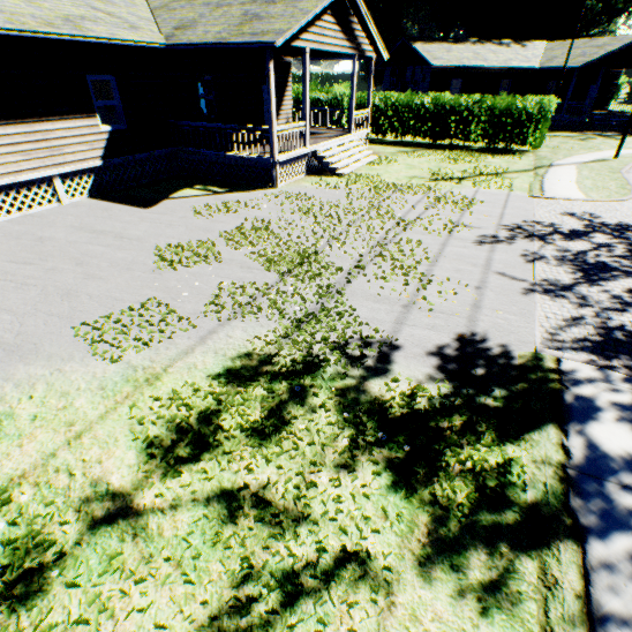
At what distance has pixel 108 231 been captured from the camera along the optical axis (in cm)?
1015

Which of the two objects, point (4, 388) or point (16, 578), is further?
point (4, 388)

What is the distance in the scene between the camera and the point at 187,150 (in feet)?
48.7

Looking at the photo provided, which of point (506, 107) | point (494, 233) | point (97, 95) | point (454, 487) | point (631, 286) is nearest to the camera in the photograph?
point (454, 487)

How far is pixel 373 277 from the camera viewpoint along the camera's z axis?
25.9 ft

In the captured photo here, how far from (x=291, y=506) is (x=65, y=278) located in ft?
23.0

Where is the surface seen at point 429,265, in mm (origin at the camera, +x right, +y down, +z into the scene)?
(2611, -1154, 8395)

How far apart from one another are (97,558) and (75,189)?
1420 cm

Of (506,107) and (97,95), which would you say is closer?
(97,95)

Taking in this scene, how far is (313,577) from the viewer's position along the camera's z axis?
318 cm

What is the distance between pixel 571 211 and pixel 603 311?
265 inches

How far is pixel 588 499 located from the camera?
364cm

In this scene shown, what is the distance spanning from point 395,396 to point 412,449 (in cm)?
83

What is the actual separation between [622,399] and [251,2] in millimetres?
17229

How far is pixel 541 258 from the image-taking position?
872 cm

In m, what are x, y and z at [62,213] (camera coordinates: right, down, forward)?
(-7.69, -3.11, 11.37)

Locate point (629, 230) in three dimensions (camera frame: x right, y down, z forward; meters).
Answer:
(8.90, -2.44, 10.29)

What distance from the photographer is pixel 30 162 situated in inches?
433

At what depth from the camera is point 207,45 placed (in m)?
12.0

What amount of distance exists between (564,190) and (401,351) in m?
12.4

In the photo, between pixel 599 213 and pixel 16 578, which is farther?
pixel 599 213

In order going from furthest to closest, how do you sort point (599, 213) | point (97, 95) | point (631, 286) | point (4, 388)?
point (97, 95), point (599, 213), point (631, 286), point (4, 388)

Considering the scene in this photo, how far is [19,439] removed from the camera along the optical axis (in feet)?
14.4
